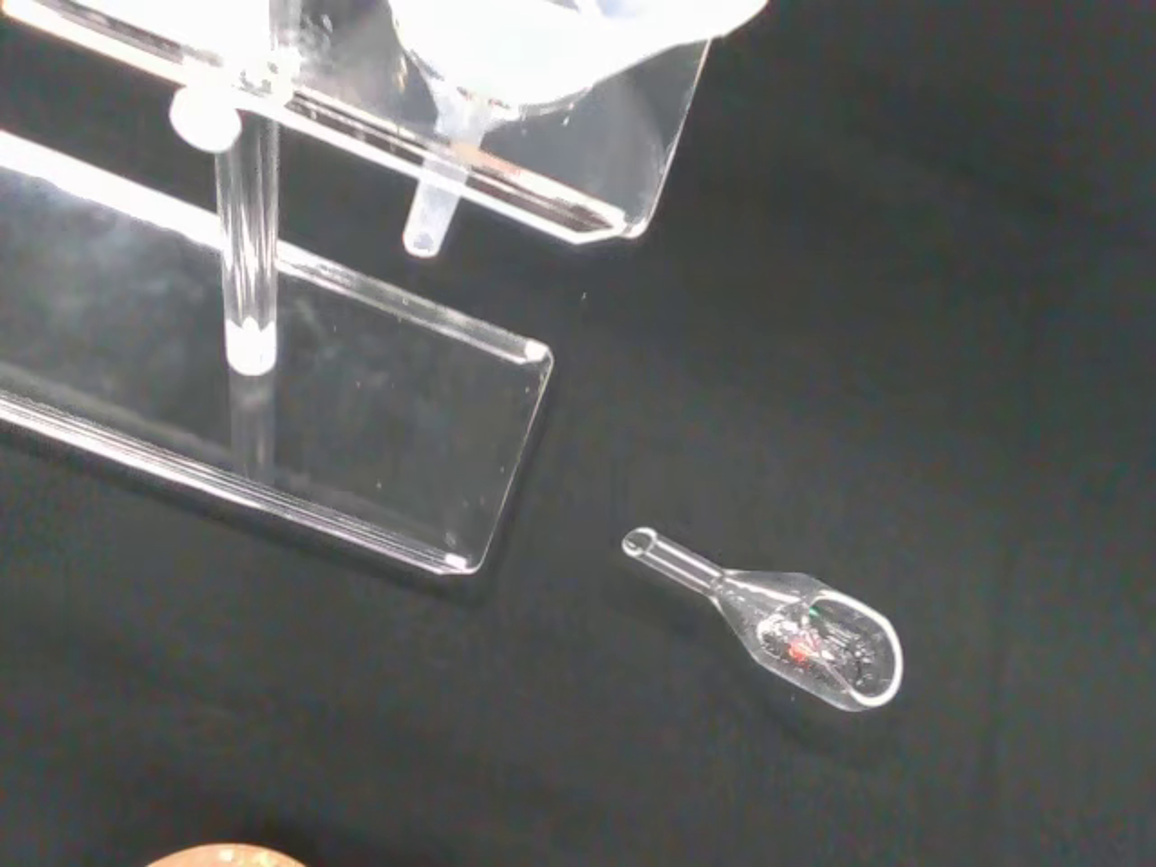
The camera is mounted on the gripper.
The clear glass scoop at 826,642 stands 1.9 centimeters high.
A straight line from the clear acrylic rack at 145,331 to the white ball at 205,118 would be 16.3 centimeters long.
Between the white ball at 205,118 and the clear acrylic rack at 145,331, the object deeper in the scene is the clear acrylic rack.
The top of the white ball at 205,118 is 17.4 centimeters above the table.
